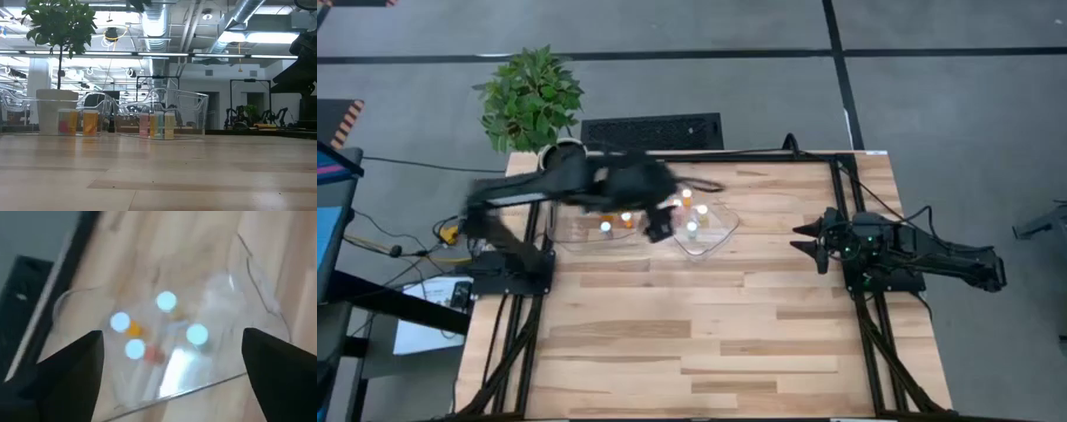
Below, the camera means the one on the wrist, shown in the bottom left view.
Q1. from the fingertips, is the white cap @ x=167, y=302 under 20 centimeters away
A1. no

